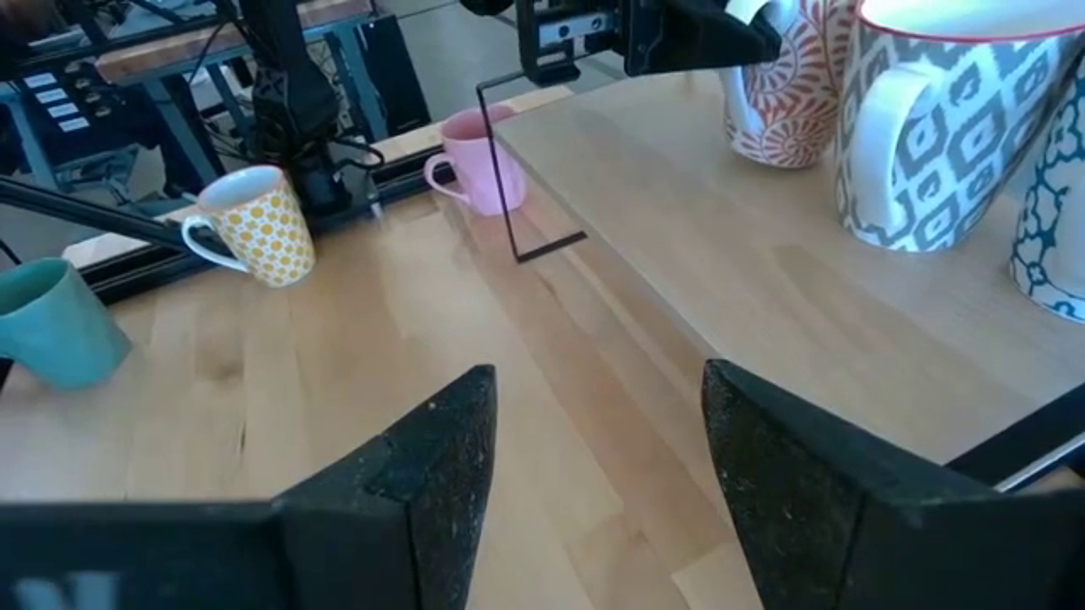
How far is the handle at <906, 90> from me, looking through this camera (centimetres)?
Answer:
It's 22 centimetres away.
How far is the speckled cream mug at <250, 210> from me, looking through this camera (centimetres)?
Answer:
It's 53 centimetres away.
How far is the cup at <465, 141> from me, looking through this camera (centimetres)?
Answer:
It's 56 centimetres away.
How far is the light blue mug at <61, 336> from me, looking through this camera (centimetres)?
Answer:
It's 49 centimetres away.
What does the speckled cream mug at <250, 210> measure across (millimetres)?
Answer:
Somewhere near 118 millimetres.
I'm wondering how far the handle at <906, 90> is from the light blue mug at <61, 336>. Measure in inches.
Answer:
approx 25 inches
